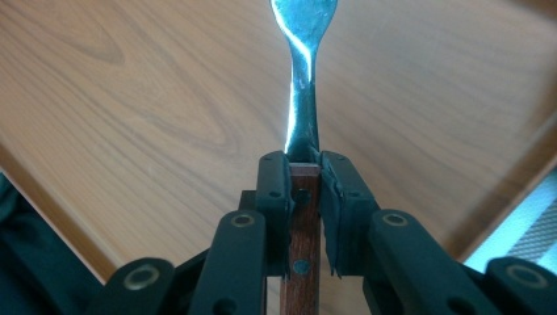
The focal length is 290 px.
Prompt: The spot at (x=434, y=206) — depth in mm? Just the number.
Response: 141

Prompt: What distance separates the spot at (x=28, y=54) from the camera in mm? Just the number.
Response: 215

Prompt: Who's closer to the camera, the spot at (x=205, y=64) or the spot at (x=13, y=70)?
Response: spot at (x=205, y=64)

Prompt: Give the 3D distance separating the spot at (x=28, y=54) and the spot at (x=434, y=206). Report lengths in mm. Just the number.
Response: 295

